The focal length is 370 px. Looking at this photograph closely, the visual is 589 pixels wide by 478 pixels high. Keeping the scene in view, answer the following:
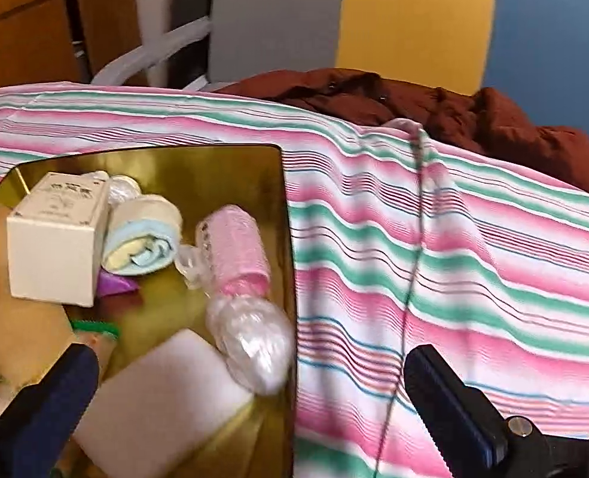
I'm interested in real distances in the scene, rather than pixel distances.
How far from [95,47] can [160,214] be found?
1.190 meters

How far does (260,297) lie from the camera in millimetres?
230

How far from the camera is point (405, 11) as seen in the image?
74.6 centimetres

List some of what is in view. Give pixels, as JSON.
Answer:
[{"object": "gold tray", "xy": [286, 273]}]

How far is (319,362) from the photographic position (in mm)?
217

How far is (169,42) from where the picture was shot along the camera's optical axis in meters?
0.783

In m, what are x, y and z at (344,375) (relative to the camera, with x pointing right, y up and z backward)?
(0.031, -0.080, -0.207)

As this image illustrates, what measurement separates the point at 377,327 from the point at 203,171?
0.641 ft

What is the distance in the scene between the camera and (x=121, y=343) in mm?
224

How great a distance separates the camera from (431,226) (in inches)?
12.48

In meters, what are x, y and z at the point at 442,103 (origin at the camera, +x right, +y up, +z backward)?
(0.334, 0.295, -0.728)

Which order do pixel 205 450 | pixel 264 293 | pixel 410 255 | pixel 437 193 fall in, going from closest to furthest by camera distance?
pixel 205 450 → pixel 264 293 → pixel 410 255 → pixel 437 193

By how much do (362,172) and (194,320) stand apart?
223mm

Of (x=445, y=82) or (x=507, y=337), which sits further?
(x=445, y=82)

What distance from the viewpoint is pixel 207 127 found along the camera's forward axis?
42.1 centimetres

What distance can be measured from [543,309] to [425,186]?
0.167m

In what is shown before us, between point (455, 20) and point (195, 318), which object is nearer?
point (195, 318)

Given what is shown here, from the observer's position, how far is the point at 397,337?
0.770 ft
